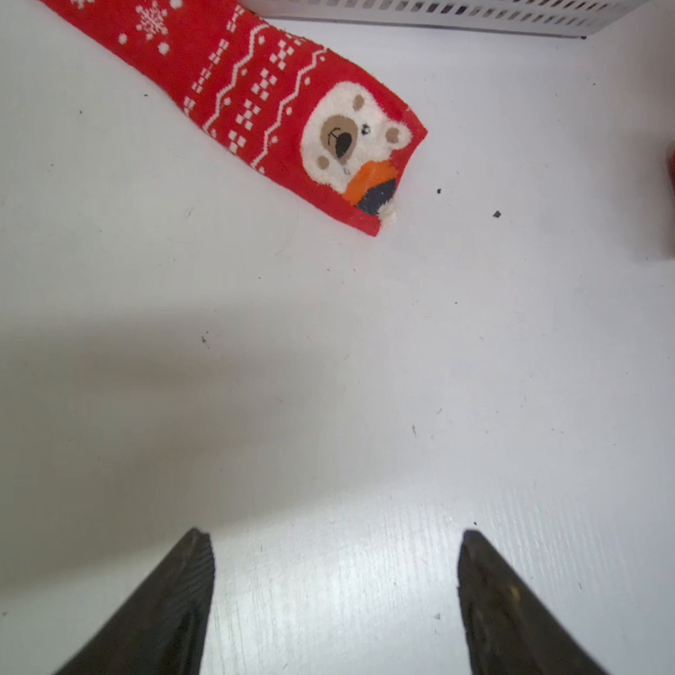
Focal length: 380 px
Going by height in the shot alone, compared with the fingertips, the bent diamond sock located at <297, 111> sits higher.
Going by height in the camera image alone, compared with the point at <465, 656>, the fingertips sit higher.
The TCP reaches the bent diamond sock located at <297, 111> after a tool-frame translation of 18mm left, 96mm up and 153mm forward.
